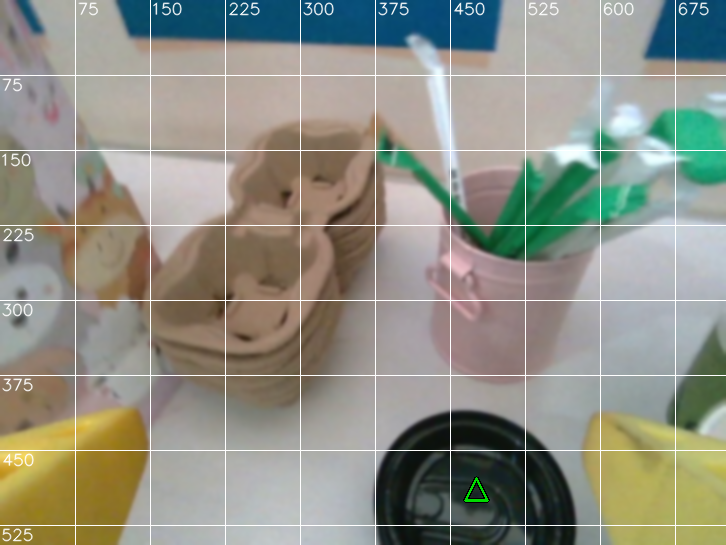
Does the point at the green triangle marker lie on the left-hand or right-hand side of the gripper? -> Right.
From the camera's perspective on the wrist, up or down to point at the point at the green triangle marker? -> Down.
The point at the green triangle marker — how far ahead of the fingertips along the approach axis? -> 0.088 m.
